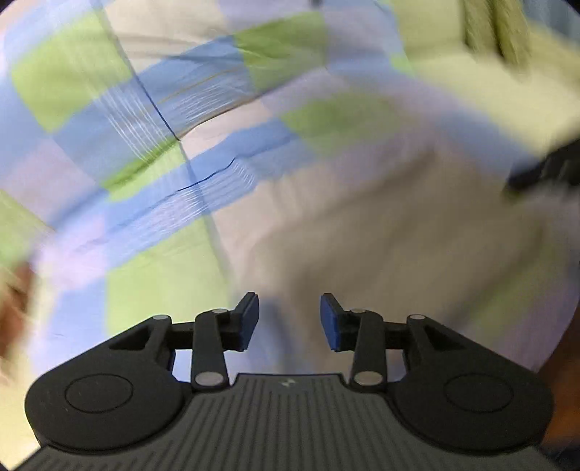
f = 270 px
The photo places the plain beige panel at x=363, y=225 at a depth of 0.28 metres.
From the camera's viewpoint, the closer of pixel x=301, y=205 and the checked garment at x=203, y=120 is pixel x=301, y=205.
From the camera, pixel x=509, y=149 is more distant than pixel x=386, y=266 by 0.06 metres.
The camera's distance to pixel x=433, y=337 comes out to 0.08 metres.
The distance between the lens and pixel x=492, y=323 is 0.18 metres.
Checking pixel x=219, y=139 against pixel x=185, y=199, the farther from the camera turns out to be pixel x=219, y=139.
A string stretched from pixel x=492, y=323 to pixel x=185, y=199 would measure 0.41 metres.
